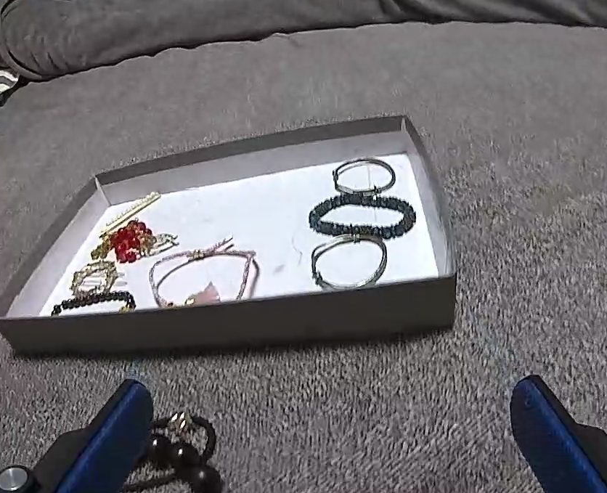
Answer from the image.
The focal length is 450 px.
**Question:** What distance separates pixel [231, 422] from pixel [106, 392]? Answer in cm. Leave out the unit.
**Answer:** 8

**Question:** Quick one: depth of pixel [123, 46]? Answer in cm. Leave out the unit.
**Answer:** 85

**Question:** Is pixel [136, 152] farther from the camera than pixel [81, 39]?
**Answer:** nope

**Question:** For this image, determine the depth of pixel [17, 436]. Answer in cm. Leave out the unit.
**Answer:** 21

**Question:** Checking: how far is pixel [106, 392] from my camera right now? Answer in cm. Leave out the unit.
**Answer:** 23

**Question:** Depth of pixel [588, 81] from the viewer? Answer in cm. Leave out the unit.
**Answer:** 43

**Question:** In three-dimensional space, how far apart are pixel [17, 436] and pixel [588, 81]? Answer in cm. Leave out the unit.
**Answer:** 64

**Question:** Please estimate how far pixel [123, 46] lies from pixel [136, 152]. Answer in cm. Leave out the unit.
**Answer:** 54

